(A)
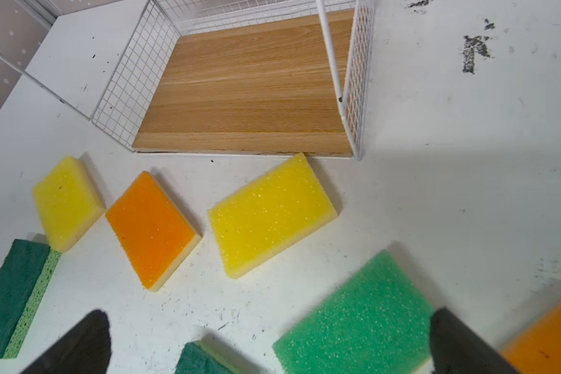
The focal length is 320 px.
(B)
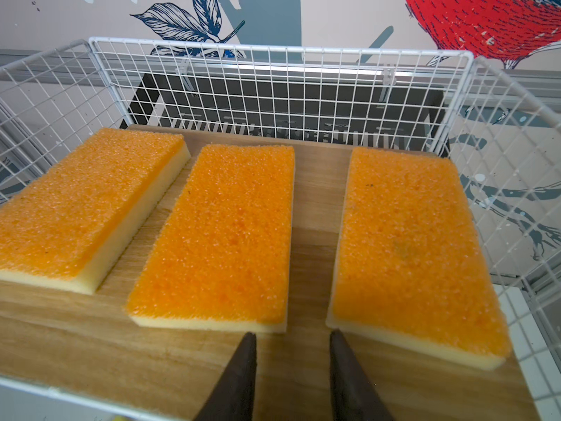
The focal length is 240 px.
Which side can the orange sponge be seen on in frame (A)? Left
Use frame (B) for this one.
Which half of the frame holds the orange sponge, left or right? Right
